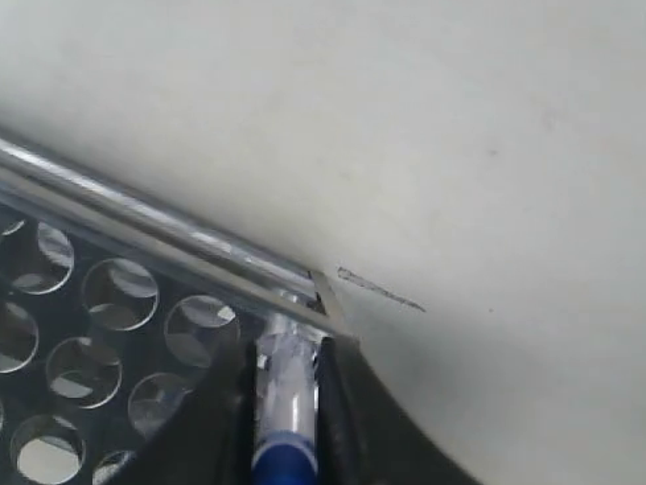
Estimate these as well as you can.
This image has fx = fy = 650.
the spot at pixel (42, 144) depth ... 10.4 in
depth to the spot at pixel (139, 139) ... 10.5 in
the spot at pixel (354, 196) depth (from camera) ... 11.0 in
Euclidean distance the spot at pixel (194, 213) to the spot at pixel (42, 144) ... 2.7 in
